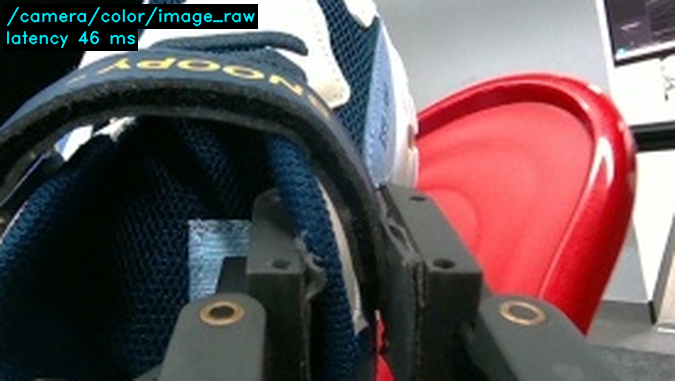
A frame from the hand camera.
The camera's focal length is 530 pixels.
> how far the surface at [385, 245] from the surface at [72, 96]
2 inches.
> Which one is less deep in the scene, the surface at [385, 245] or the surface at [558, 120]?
The surface at [385, 245].
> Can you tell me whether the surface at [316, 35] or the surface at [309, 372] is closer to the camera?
The surface at [309, 372].
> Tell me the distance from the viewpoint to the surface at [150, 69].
3 inches.
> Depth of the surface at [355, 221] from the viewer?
4 inches.
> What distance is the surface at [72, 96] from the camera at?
3 inches.
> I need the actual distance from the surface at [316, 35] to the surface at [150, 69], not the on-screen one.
2 inches.
